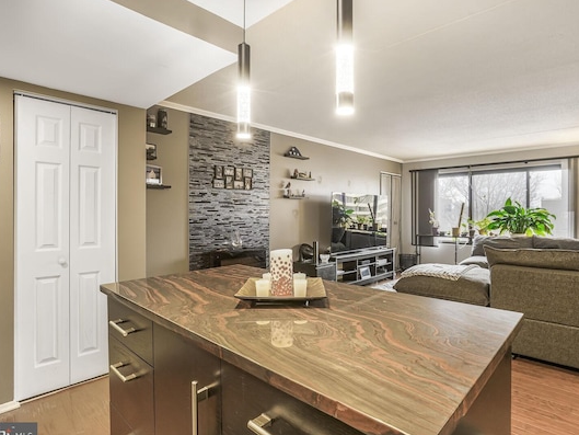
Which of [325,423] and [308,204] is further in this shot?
[308,204]

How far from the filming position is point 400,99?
330cm

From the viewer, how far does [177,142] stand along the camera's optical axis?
3.64m

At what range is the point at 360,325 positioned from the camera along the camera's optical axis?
1.05 meters

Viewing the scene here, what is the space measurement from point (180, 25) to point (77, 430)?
7.71 feet

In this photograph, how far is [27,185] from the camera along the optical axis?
93.9 inches

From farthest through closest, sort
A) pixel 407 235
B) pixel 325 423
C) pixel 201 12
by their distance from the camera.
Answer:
1. pixel 407 235
2. pixel 201 12
3. pixel 325 423

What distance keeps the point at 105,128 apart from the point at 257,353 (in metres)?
2.51

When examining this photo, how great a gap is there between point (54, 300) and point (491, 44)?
3.56 meters

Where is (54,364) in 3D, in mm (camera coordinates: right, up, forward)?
(-1660, -1040, 2500)

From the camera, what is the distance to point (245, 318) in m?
1.15

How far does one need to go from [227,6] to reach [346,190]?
4.27m

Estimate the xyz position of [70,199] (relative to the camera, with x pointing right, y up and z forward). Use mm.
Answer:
(-1591, 130, 2553)

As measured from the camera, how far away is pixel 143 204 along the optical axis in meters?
2.93

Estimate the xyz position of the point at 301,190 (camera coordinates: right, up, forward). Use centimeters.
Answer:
(19, 41, 497)

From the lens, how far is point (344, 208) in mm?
5204

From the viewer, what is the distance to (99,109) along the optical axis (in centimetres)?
265

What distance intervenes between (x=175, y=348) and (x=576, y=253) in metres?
2.91

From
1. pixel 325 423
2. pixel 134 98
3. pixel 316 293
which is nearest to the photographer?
pixel 325 423

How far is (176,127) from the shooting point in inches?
143

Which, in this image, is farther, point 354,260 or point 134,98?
point 354,260

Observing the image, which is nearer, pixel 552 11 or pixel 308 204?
pixel 552 11

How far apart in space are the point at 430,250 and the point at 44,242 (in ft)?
20.9
